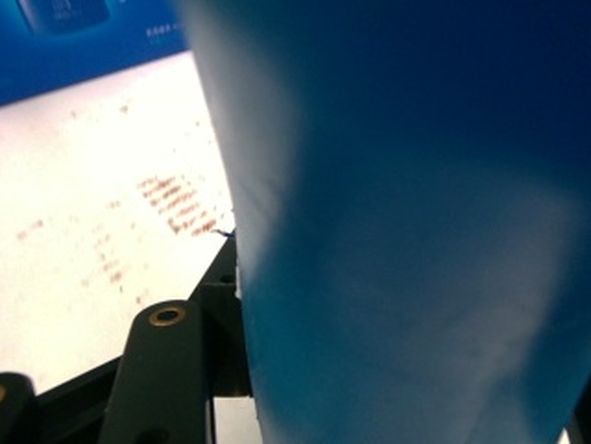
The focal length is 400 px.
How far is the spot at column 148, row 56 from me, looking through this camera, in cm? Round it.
Depth: 43 centimeters.

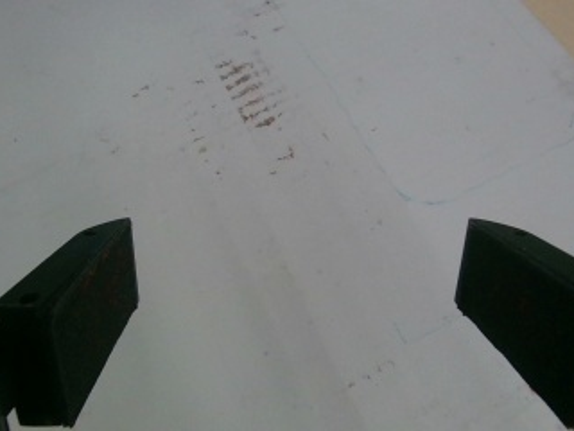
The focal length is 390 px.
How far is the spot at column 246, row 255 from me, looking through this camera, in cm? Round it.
Depth: 27 centimeters.

